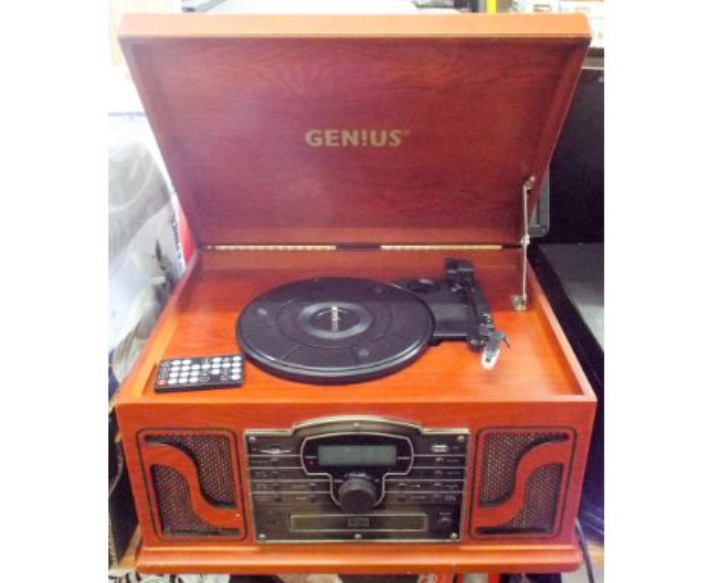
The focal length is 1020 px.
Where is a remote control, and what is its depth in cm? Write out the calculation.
Position in the image: (199, 373)
Edge pixels: (156, 377), (241, 368)
Size in the image = sqrt((241 - 156)^2 + (377 - 368)^2) = 85 px
True size ≈ 8.1 cm
Depth = focal length * true size / size in the image = 1020 * 8.1 / 85 = 97.2 cm
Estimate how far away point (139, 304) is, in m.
1.120
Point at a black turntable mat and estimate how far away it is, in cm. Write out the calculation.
Position in the image: (334, 330)
Edge pixels: (235, 331), (432, 327)
Size in the image = sqrt((432 - 235)^2 + (331 - 327)^2) = 197 px
True size ≈ 19.9 cm
Depth = focal length * true size / size in the image = 1020 * 19.9 / 197 = 103.0 cm
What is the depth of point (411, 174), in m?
1.071
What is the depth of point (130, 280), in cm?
110.0
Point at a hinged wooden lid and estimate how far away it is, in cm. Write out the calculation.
Position in the image: (354, 124)
Edge pixels: (153, 124), (560, 119)
Size in the image = sqrt((560 - 153)^2 + (124 - 119)^2) = 407 px
True size ≈ 40.1 cm
Depth = focal length * true size / size in the image = 1020 * 40.1 / 407 = 100.5 cm
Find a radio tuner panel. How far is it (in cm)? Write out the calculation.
Position in the image: (357, 481)
Edge pixels: (250, 481), (464, 481)
Size in the image = 464 - 250 = 214 px
True size ≈ 19.9 cm
Depth = focal length * true size / size in the image = 1020 * 19.9 / 214 = 94.9 cm
